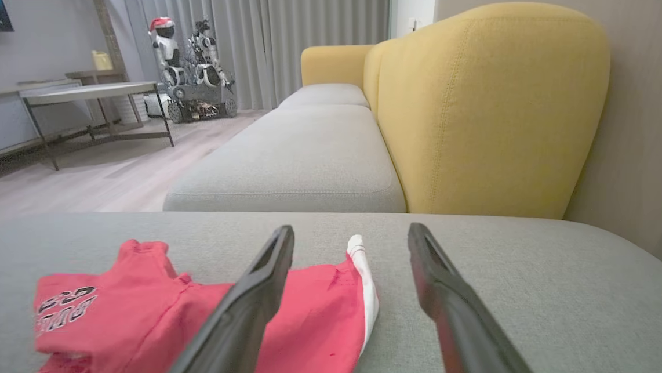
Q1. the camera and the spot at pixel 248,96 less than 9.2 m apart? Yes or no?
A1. yes

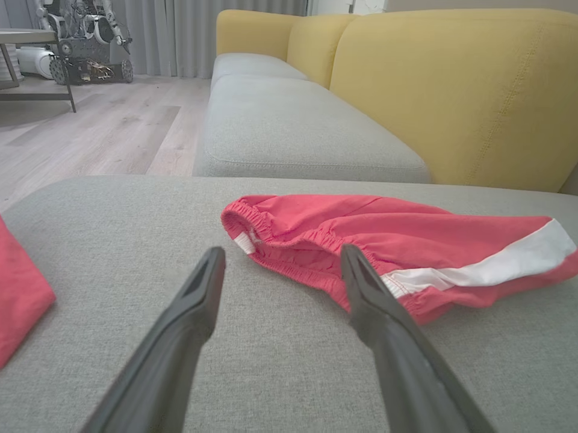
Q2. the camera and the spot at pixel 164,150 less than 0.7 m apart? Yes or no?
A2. no

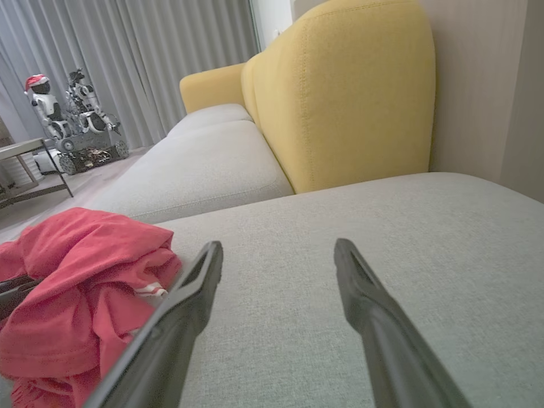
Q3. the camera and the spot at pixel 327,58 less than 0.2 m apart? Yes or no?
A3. no

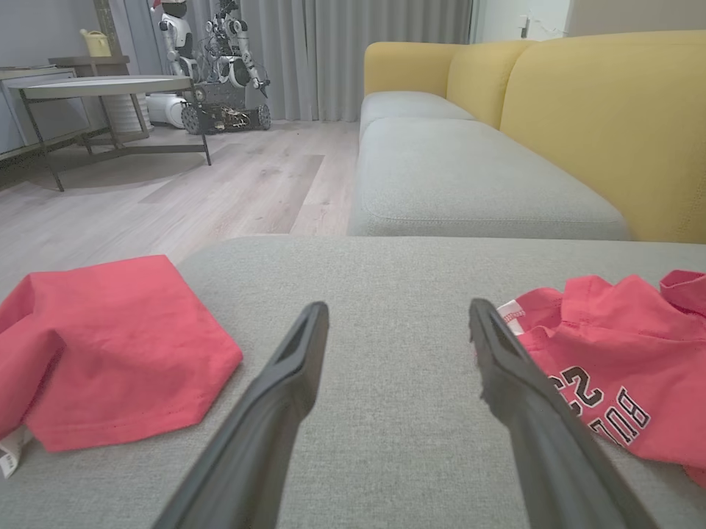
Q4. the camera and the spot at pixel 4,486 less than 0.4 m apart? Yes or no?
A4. yes

